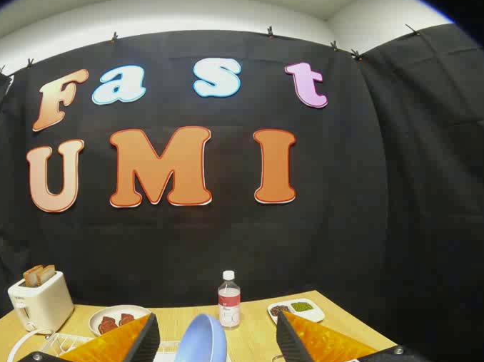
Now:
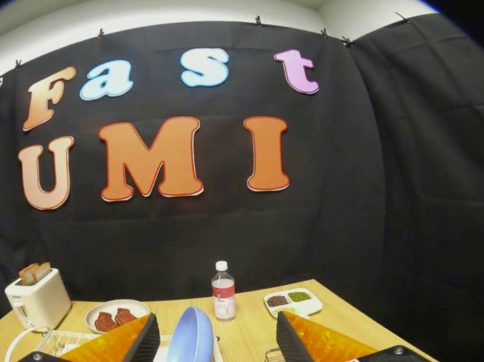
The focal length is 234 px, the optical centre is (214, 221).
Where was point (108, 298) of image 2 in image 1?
[112, 303]
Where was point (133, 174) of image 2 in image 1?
[142, 181]
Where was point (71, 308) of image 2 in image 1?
[74, 312]
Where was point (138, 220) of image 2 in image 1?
[145, 227]
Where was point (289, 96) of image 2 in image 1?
[298, 109]
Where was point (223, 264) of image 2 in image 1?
[229, 274]
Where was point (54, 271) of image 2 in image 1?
[59, 274]
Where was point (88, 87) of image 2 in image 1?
[100, 91]
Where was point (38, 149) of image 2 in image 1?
[48, 150]
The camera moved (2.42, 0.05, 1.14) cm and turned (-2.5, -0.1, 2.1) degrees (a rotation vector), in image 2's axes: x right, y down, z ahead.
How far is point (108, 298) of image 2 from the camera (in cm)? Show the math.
Same point in image 1: (112, 303)
Lens distortion: too large to triangulate
Depth by eye ≈ 79.0 cm
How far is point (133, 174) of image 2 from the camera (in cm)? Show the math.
Same point in image 1: (142, 181)
Lens distortion: too large to triangulate
Depth by eye ≈ 72.6 cm
